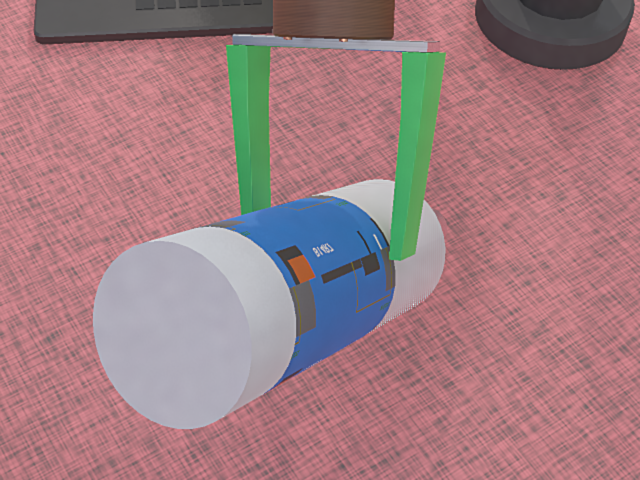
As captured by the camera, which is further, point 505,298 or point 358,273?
point 505,298

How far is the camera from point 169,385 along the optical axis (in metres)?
0.48

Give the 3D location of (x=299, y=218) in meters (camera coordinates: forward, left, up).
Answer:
(0.545, 0.011, 0.011)

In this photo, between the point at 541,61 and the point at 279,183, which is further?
the point at 541,61

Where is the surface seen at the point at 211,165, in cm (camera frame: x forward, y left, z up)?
(83.2, 8.6, 5.9)

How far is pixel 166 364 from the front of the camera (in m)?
0.48

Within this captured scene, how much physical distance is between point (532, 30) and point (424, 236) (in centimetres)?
33.6

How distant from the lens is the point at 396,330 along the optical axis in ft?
2.44

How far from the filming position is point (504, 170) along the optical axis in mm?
842

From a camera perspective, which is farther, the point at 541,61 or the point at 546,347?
the point at 541,61

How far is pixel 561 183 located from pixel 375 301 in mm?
318

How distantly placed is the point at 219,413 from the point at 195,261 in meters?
0.07

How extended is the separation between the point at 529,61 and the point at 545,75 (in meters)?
0.02

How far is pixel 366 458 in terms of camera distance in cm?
68.1

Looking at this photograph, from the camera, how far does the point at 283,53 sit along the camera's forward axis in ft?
3.00

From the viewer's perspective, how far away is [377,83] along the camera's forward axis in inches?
35.34

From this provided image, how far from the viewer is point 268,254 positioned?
49.4 cm
